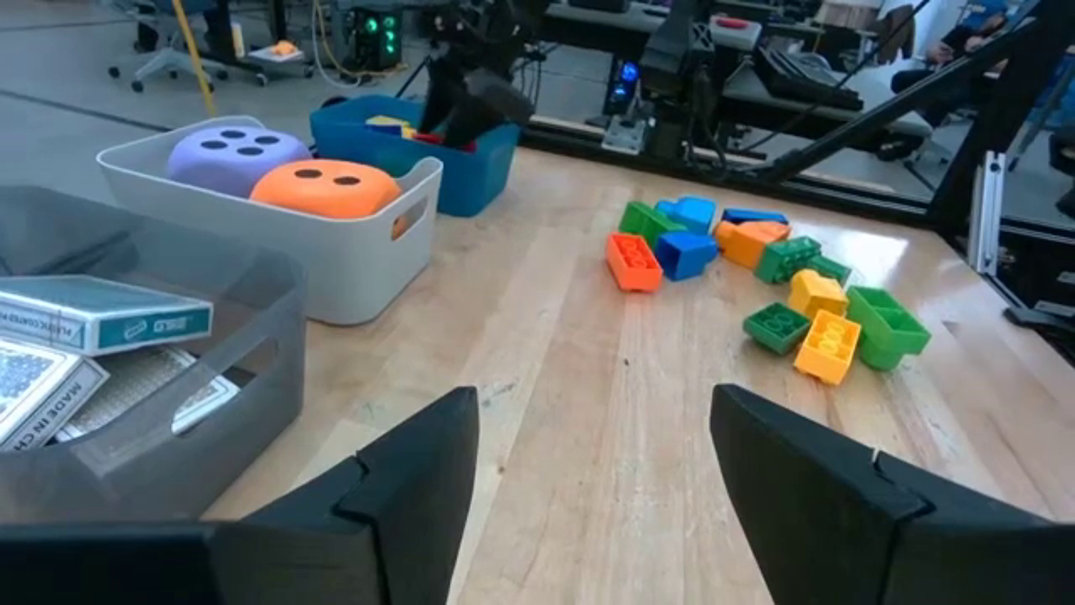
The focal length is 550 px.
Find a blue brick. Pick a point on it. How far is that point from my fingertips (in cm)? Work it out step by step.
Where the fingertips would meet: pixel (592, 402), depth ≈ 11.0 cm
Blue brick: pixel (684, 252), depth ≈ 47.3 cm
Forward = object depth - fingertip depth = 47.3 - 11.0 = 36.3 cm
Right of the fingertips ≈ 11.3 cm
Down from the fingertips ≈ -6.6 cm
Total distance = sqrt(forward^2 + right^2 + down^2) = sqrt(36.3^2 + 11.3^2 + (-6.6)^2) = 38.6 cm
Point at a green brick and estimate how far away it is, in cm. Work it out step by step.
Pixel: (778, 326)
Edge pixels: (753, 314), (802, 341)
Size in the image = sqrt((802 - 753)^2 + (341 - 314)^2) = 56 px
Physical size ≈ 4.0 cm
Depth = focal length * physical size / size in the image = 550 * 4.0 / 56 = 39.3 cm
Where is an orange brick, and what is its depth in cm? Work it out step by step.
Pixel: (827, 353)
Edge pixels: (806, 338), (852, 358)
Size in the image = sqrt((852 - 806)^2 + (358 - 338)^2) = 50 px
Physical size ≈ 3.4 cm
Depth = focal length * physical size / size in the image = 550 * 3.4 / 50 = 37.4 cm
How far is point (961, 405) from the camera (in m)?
0.39
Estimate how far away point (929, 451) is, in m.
0.35
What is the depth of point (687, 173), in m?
0.71
